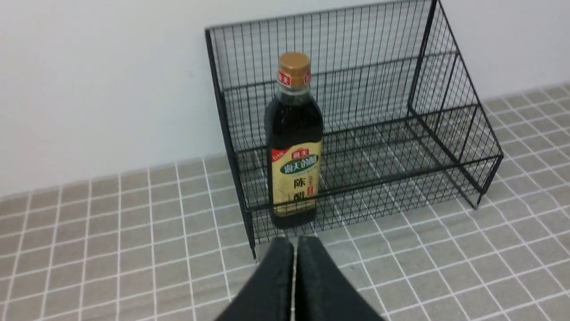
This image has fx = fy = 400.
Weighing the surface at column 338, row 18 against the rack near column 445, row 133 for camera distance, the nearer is the surface at column 338, row 18.
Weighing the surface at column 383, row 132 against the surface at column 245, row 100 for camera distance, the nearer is the surface at column 245, row 100.
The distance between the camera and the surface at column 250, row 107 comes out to 68.1 cm.
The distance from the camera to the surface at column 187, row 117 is 66.5 cm.
